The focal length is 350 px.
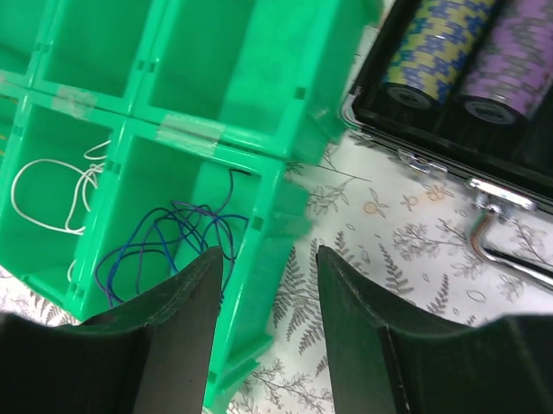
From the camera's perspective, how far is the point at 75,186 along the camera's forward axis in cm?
33.0

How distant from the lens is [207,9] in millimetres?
252

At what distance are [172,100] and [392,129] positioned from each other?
0.494 ft

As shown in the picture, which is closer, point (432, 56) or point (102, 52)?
point (432, 56)

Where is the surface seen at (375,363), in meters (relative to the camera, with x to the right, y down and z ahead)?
(0.018, 0.029, 0.066)

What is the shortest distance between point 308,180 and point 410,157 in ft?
0.26

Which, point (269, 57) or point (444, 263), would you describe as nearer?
point (444, 263)

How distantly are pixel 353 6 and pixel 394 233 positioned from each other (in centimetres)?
14.5

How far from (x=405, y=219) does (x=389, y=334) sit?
186 millimetres

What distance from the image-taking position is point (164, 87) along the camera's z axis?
23.9cm

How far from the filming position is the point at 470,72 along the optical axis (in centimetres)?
19.1

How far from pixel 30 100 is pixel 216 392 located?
268 mm

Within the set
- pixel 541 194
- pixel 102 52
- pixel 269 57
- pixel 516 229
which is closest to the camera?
pixel 541 194

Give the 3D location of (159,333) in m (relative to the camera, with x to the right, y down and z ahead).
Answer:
(-0.022, 0.024, 0.067)

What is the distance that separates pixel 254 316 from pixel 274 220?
2.67 inches

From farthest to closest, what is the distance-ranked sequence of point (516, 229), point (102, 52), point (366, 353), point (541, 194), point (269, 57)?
point (102, 52) → point (269, 57) → point (516, 229) → point (541, 194) → point (366, 353)

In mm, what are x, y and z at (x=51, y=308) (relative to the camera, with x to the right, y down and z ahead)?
(-238, 108, 367)

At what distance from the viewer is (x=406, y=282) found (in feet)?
0.75

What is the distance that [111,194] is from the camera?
0.762 ft

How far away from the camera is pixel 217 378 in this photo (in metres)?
0.19

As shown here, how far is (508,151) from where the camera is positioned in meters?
0.19

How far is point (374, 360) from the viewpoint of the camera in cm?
6.6
